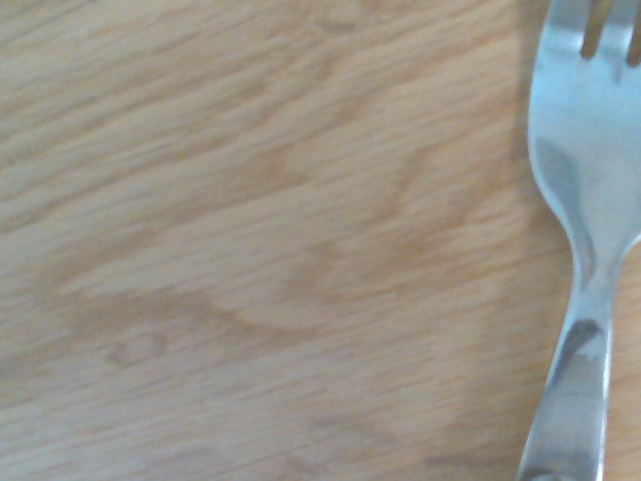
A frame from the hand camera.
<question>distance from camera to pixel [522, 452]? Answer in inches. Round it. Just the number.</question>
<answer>6</answer>
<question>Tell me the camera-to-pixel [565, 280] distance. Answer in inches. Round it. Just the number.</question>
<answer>6</answer>
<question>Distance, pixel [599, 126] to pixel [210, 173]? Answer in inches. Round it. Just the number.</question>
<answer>2</answer>
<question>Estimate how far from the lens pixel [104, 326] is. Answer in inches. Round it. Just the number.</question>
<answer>6</answer>
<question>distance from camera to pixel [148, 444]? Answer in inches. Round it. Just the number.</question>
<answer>6</answer>
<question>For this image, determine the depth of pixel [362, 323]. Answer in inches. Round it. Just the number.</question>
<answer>6</answer>
